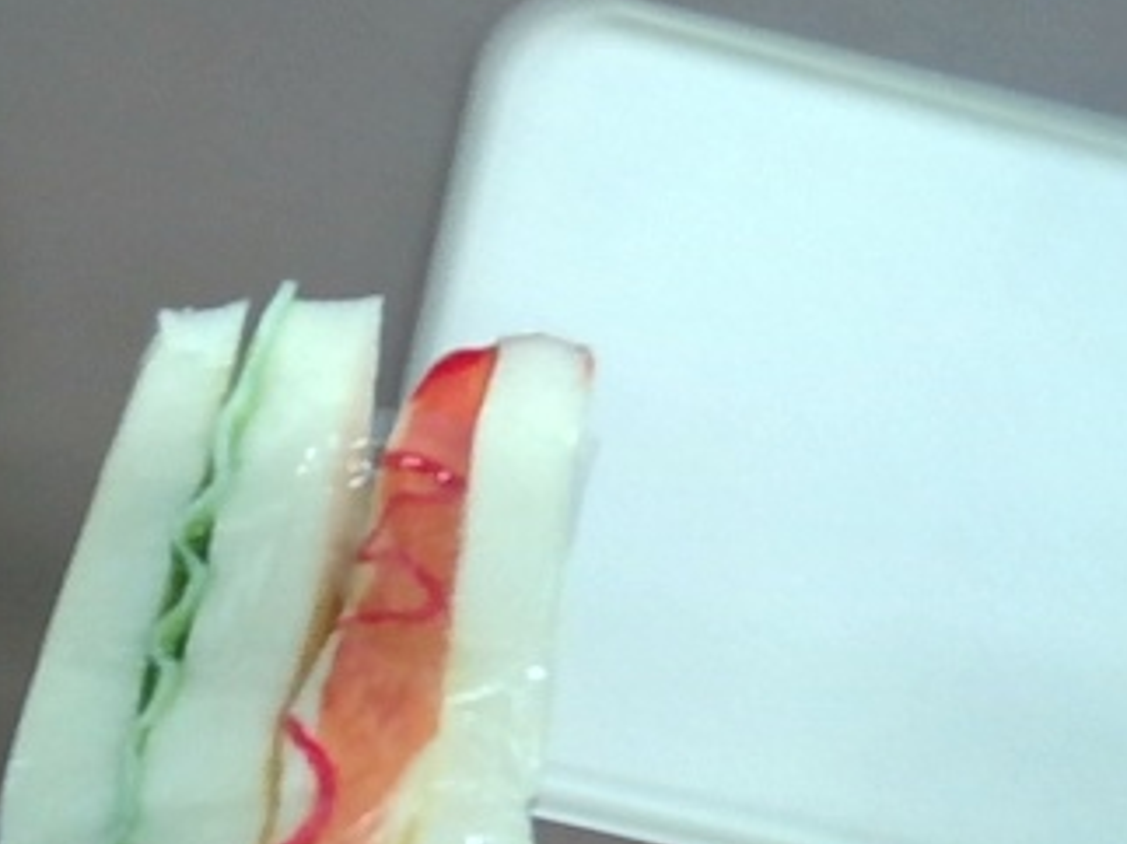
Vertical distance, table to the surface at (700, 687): 0 mm
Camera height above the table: 463 mm
